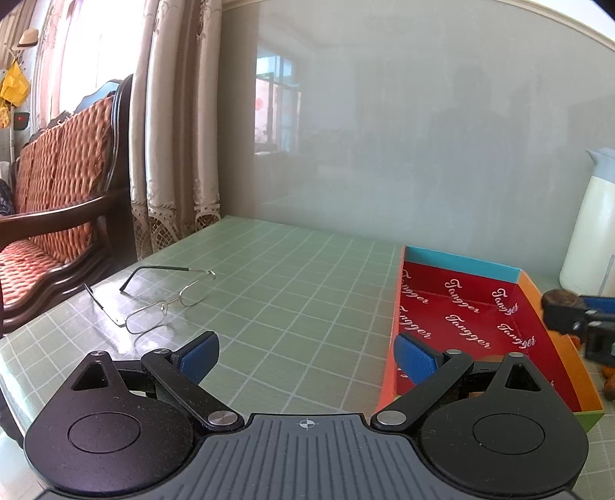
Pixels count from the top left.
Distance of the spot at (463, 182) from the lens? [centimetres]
44.6 centimetres

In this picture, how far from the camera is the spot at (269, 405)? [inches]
7.4 inches

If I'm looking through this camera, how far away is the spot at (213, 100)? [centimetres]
51.5 centimetres

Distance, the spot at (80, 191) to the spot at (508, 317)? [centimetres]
98.6 centimetres

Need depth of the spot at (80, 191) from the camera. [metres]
0.605 metres

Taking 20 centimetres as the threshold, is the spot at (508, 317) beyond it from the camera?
Yes

